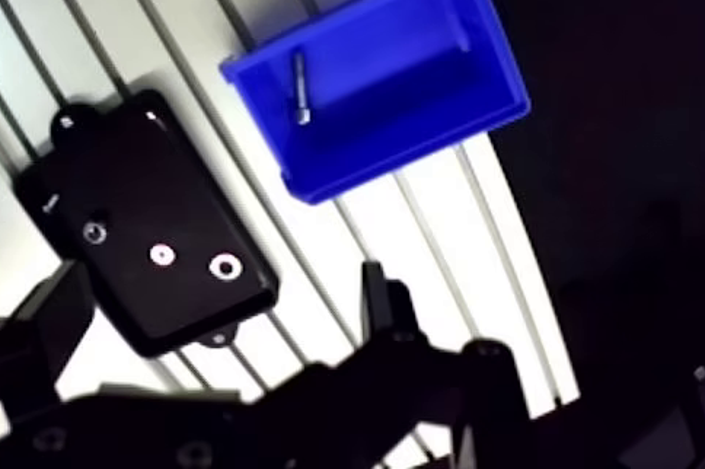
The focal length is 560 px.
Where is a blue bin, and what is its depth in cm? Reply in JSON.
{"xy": [414, 77], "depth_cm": 38.8}
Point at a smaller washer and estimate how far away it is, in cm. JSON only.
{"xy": [223, 265], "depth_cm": 44.7}
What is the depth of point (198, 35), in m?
0.37
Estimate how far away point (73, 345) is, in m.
0.15
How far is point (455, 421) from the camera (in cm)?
12.1
